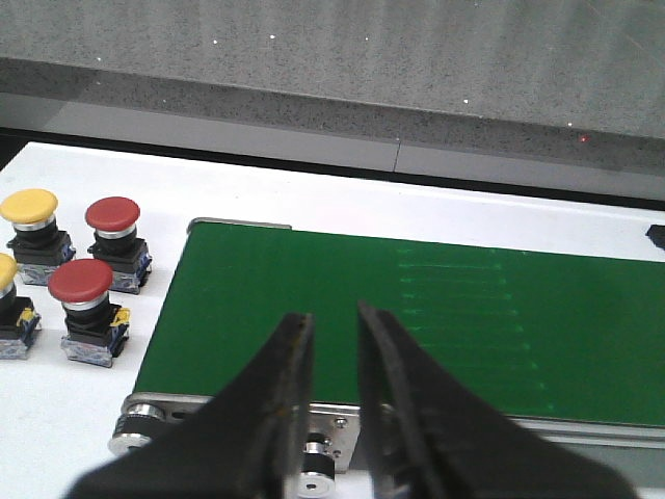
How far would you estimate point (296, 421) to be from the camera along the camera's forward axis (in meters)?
0.089

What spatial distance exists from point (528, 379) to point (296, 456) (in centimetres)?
26.0

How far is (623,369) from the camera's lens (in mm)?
329

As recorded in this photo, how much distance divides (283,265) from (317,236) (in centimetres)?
4.3

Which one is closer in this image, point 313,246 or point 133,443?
point 133,443

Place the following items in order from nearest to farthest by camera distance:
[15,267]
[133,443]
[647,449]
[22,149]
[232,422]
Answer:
[232,422] → [133,443] → [647,449] → [15,267] → [22,149]

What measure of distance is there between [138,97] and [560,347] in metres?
0.466

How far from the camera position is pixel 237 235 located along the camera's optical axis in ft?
1.279

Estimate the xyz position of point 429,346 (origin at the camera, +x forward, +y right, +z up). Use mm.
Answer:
(328, 62, -77)

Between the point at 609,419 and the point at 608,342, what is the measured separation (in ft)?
0.202

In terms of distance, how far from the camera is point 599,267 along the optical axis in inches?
15.87

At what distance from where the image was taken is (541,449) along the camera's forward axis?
0.212ft

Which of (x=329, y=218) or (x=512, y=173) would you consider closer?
(x=329, y=218)

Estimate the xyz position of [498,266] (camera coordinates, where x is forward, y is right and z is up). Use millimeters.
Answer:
(393, 126, -31)

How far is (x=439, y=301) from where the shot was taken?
35.8 centimetres

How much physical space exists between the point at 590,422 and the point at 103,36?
605 mm

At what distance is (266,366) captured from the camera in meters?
0.088

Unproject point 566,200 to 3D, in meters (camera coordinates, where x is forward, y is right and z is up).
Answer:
(0.605, 0.275, 0.031)

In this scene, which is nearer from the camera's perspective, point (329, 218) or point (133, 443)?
point (133, 443)

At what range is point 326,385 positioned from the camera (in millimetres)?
297

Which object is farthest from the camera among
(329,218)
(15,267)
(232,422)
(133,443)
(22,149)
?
(22,149)

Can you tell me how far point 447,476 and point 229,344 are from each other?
26.8 cm

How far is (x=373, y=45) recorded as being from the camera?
0.613 metres
